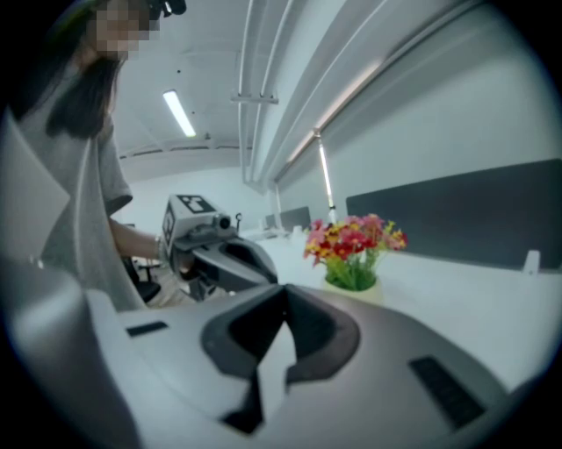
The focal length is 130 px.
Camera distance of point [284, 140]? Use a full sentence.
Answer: Point [284, 140] is at a depth of 1.4 m.
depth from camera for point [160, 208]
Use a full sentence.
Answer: The estimated depth of point [160, 208] from the camera is 2.7 m.
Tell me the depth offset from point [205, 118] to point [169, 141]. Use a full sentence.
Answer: The distance from the camera to point [169, 141] exceeds that to point [205, 118] by 0.4 m.
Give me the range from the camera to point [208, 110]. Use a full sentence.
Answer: The estimated depth of point [208, 110] from the camera is 2.0 m.
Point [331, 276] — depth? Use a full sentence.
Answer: From the viewpoint of this photo, point [331, 276] is 0.2 m away.
